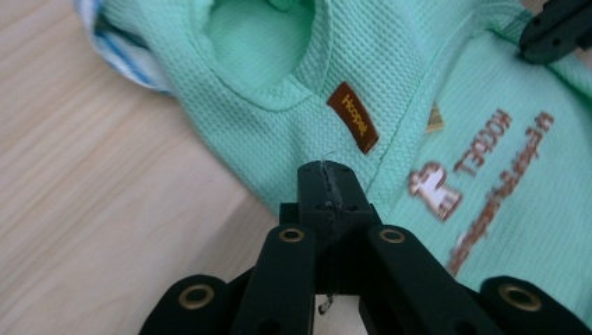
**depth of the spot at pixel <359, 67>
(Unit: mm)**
Around 128 millimetres.

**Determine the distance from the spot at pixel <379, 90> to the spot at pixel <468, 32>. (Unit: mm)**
Around 70 millimetres.

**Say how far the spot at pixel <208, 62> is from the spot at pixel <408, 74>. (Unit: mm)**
Around 85 millimetres.

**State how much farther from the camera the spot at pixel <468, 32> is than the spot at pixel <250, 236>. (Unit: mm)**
Around 31 millimetres.

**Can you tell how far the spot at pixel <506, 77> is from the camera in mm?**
Around 160 millimetres.

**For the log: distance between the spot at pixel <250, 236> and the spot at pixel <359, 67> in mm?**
Around 84 millimetres.

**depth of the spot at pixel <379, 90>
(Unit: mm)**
Around 128 millimetres.

